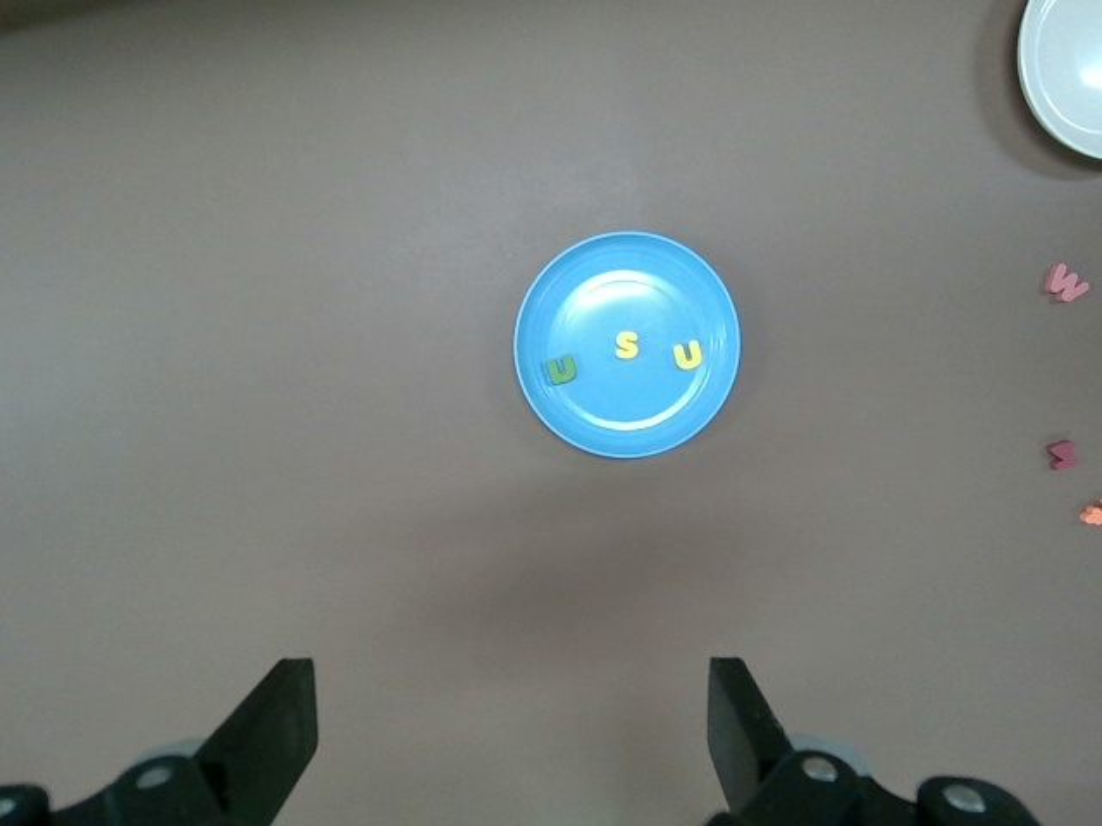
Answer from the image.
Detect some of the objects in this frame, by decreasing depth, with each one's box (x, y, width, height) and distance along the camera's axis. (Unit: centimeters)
1. blue plate: [515, 232, 225, 226], 60.2 cm
2. yellow letter: [616, 330, 23, 30], 60.1 cm
3. yellow letter: [673, 339, 30, 31], 60.0 cm

